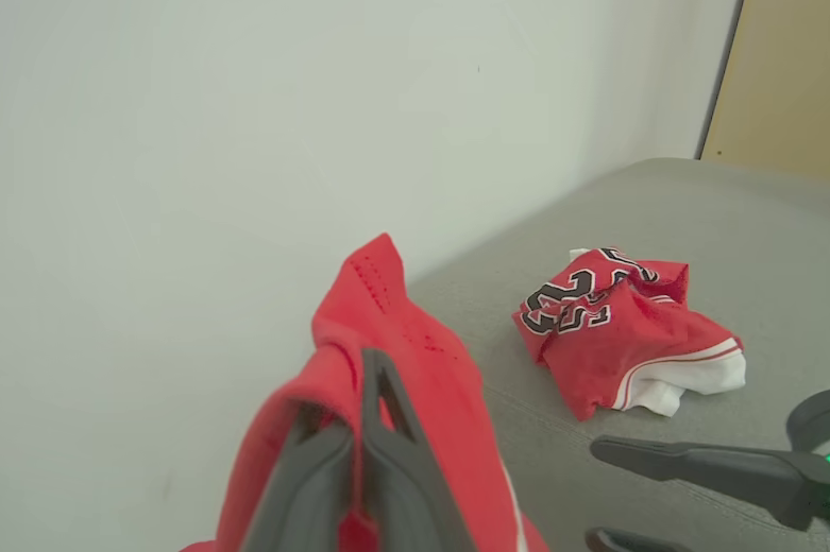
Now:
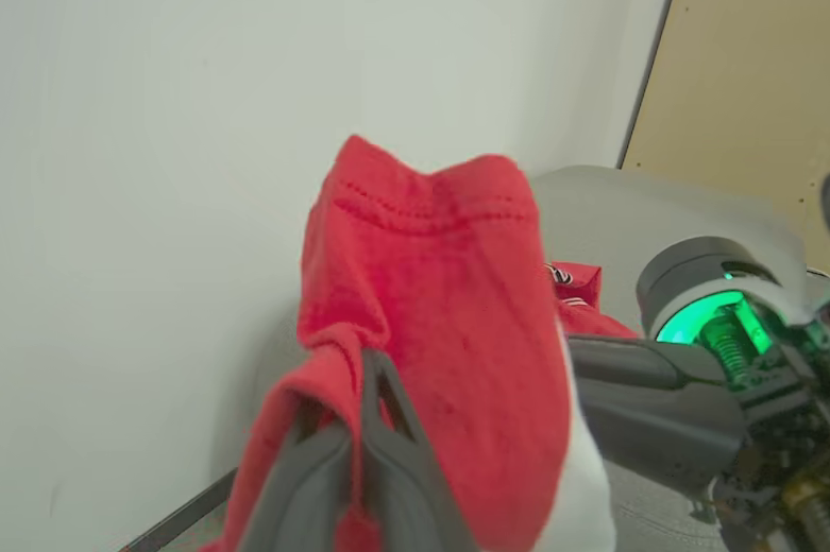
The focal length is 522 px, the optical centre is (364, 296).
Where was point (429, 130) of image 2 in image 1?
[502, 133]
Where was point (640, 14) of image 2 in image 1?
out of view
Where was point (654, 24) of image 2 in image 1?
[731, 7]
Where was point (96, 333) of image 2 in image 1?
[202, 340]
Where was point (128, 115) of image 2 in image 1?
[228, 140]
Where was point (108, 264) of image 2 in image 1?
[213, 277]
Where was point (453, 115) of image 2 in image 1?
[524, 117]
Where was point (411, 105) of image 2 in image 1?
[483, 111]
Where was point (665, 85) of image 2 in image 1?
[747, 69]
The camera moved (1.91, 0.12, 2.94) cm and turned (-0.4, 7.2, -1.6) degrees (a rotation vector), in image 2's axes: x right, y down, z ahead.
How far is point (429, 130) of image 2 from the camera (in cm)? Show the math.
Same point in image 1: (502, 133)
Lens distortion: small
With the camera's turn undone = (502, 133) rotated by (0.4, -7.2, 1.6) degrees = (438, 136)
Shift in x = 438 - 429 = 9 px, too small to triangulate
Depth by eye: about 85.0 cm
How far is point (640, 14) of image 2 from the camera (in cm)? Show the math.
Same point in image 1: out of view, so can't triangulate
Depth by eye: about 149.0 cm
